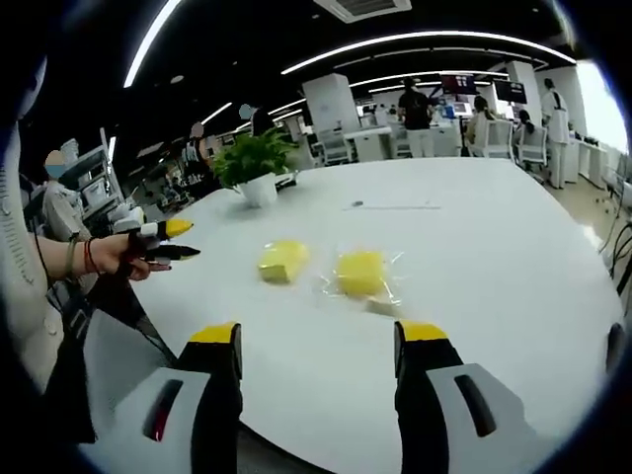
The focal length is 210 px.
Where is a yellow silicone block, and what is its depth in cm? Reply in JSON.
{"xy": [283, 259], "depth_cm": 39.6}
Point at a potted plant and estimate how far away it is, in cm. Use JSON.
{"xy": [247, 167], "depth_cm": 76.4}
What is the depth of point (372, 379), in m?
0.191
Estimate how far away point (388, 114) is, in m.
4.835
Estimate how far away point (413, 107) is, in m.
2.135
